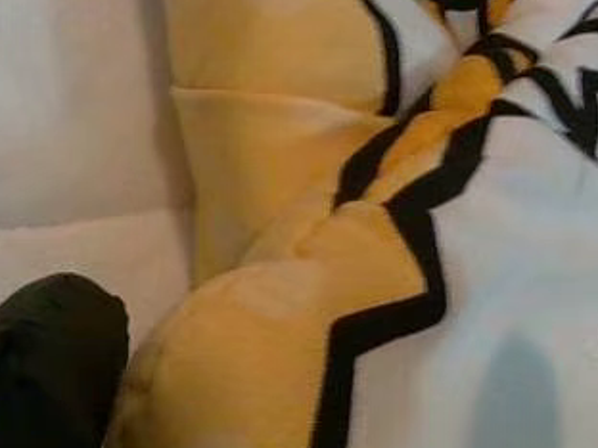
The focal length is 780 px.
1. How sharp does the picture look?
Soft and a bit blurry
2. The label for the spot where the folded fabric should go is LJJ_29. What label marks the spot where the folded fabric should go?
The folded fabric should go to the spot labelled LJJ_29.
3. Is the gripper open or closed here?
Can't tell from this view
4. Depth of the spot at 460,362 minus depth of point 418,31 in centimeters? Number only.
-3.6
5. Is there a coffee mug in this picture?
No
